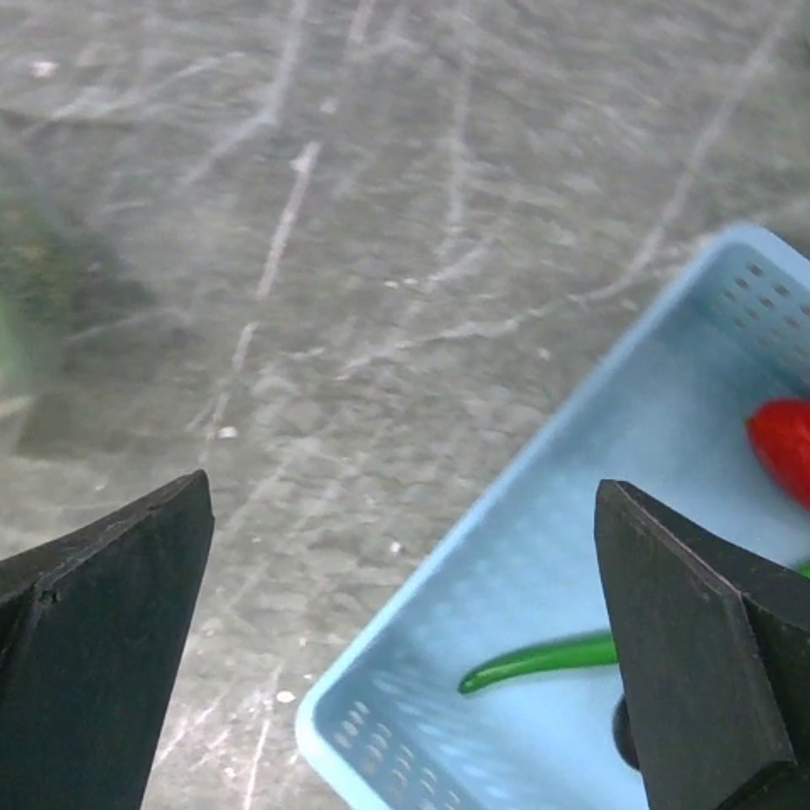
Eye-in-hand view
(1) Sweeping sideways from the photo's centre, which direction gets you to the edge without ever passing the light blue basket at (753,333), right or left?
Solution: left
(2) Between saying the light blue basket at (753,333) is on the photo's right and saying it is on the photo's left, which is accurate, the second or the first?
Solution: the first
